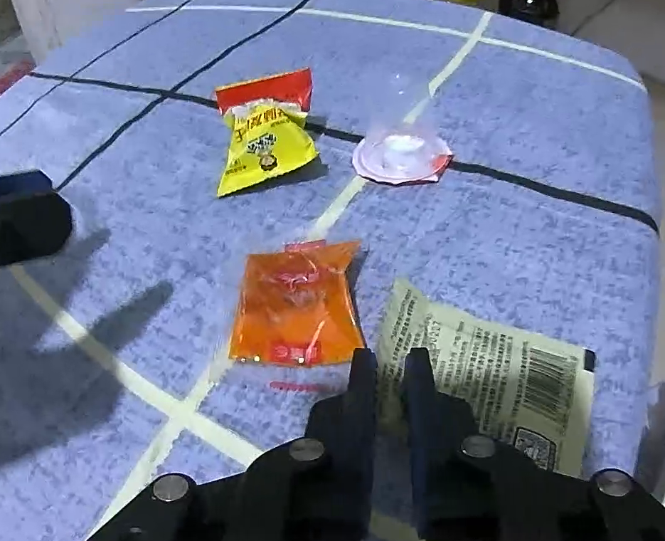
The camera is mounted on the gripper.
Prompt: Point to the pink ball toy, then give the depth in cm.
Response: no pink ball toy visible

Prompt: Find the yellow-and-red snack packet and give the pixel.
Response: [263, 139]

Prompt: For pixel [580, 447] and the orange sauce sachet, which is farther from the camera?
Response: the orange sauce sachet

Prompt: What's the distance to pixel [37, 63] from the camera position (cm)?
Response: 101.1 cm

